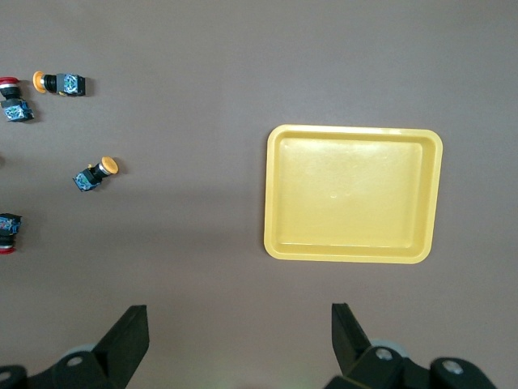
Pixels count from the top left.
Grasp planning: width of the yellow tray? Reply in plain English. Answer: The yellow tray is approximately 33.0 cm in width.
